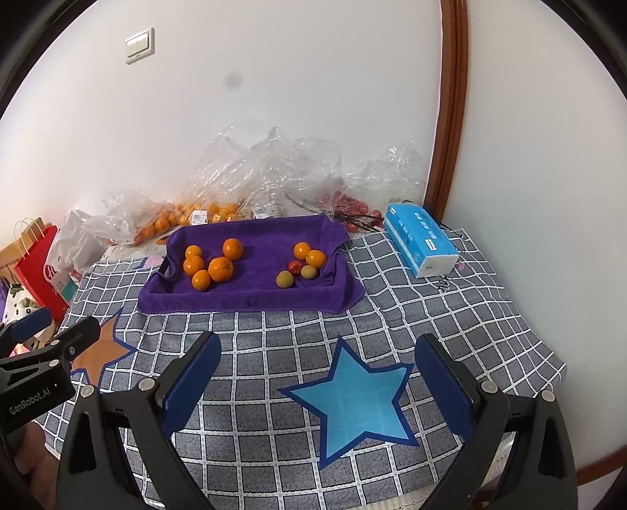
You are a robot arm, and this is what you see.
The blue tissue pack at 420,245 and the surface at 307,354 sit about 25 cm from each other.
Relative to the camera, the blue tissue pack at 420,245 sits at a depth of 38 cm.
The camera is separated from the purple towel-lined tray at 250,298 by 34 cm.
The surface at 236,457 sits 20 cm from the camera.
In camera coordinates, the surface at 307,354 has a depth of 31 cm.
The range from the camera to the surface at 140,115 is 40 cm.
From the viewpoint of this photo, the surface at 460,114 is 46 cm away.
